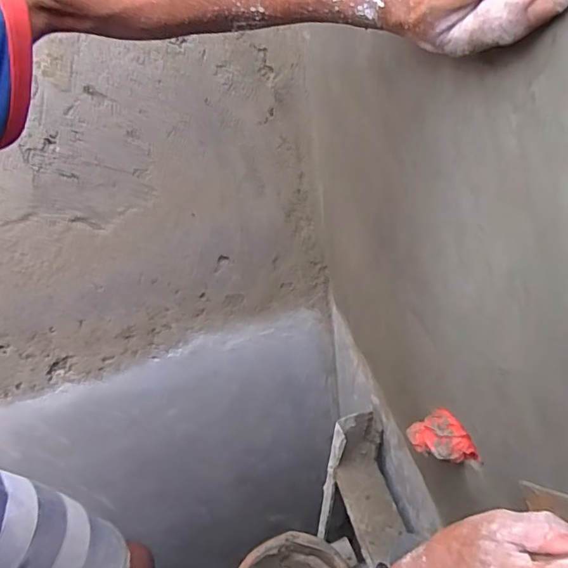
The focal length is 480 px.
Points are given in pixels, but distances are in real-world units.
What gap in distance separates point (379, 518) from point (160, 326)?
50.3 centimetres

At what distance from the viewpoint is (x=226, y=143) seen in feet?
2.180

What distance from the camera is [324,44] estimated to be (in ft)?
1.956

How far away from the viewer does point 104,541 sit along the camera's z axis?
681 mm

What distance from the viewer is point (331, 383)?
3.809ft

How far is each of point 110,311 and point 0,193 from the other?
0.259 m

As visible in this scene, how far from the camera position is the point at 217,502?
4.714ft

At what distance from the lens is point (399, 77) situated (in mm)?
395

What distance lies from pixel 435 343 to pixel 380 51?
272 mm

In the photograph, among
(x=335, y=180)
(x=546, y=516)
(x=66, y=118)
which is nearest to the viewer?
(x=546, y=516)

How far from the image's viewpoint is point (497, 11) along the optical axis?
219mm

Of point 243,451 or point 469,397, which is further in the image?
point 243,451

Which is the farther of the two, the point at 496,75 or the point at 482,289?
the point at 482,289

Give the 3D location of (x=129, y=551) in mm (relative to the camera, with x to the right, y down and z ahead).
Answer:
(-234, 406, 727)

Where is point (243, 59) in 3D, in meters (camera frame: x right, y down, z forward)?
(-0.051, -0.280, 0.598)

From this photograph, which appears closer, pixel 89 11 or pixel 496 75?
pixel 496 75

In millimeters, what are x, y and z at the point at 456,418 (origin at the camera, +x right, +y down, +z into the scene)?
(174, 136, 484)

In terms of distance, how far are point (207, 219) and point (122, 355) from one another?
0.332 m

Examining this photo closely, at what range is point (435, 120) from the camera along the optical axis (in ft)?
1.172

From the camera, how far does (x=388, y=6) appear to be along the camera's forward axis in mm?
272

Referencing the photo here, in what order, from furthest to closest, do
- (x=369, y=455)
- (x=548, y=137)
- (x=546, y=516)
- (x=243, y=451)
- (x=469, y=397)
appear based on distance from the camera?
(x=243, y=451), (x=369, y=455), (x=469, y=397), (x=546, y=516), (x=548, y=137)

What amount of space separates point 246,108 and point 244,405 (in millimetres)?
702

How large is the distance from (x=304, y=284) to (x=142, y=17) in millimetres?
626
